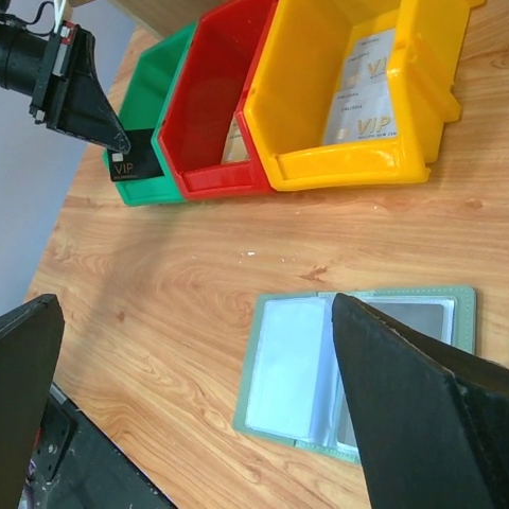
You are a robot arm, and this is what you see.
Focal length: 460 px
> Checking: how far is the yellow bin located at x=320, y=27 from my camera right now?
36.6 centimeters
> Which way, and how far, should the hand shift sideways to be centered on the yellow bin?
10.6 centimeters to the right
